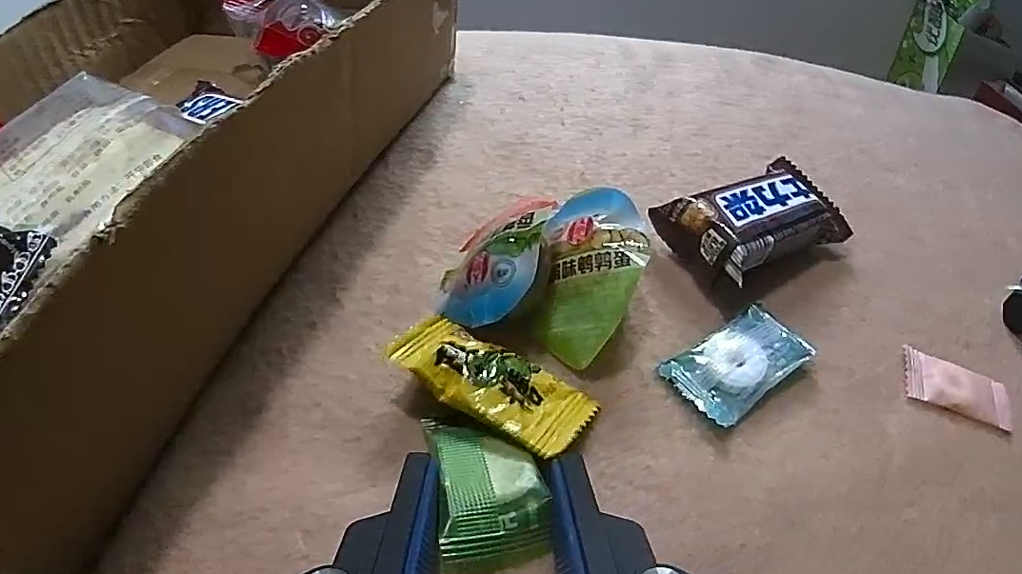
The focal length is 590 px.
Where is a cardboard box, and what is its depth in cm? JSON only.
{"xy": [31, 460], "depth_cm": 7.8}
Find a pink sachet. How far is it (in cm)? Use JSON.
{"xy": [942, 382], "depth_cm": 15.3}
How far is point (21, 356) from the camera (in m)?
0.071
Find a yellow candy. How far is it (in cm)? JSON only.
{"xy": [487, 382], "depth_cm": 13.3}
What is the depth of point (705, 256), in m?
0.167
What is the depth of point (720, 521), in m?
0.124
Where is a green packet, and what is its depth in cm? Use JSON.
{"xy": [492, 481], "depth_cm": 12.0}
